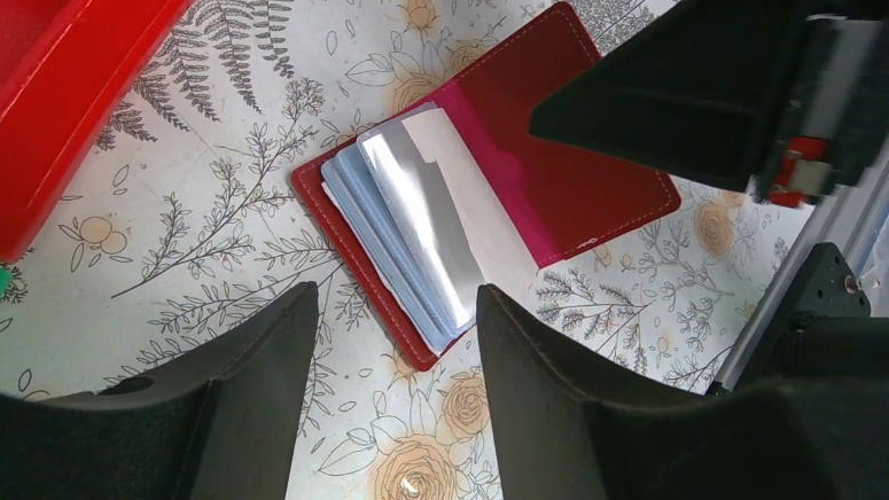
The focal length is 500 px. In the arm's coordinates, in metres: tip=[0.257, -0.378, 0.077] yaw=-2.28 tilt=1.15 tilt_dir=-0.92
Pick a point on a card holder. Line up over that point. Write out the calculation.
Card holder: at (576, 195)
Where the gripper would land: (329, 306)
Offset right in the picture ≈ 0.097 m
Offset up in the picture ≈ 0.049 m
Picture right, in the arm's axes = (cos(yaw), sin(yaw)) = (cos(-2.28), sin(-2.28)) = (-0.651, -0.759)
Picture up, in the arm's axes = (-sin(yaw), cos(yaw)) = (0.759, -0.651)
Move = offset right × picture right + offset up × picture up = 0.097 × (-0.651, -0.759) + 0.049 × (0.759, -0.651) = (-0.026, -0.106) m
Target = tip + move = (0.257, -0.378) + (-0.026, -0.106) = (0.231, -0.484) m
Length of the move = √((-0.026)² + (-0.106)²) = 0.109 m
Lined up before the move (within 0.02 m)? 0.109 ≥ 0.02, so no
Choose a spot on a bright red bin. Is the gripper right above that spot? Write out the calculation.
Bright red bin: at (46, 4)
Where the gripper would land: (329, 306)
Offset right in the picture ≈ -0.114 m
Offset up in the picture ≈ 0.104 m
Picture right, in the arm's axes = (cos(yaw), sin(yaw)) = (cos(-2.28), sin(-2.28)) = (-0.651, -0.759)
Picture up, in the arm's axes = (-sin(yaw), cos(yaw)) = (0.759, -0.651)
Move = offset right × picture right + offset up × picture up = -0.114 × (-0.651, -0.759) + 0.104 × (0.759, -0.651) = (0.153, 0.019) m
Target = tip + move = (0.257, -0.378) + (0.153, 0.019) = (0.410, -0.359) m
Length of the move = √(0.153² + 0.019²) = 0.154 m
Lined up (within 0.02 m)? 0.154 ≥ 0.02, so no
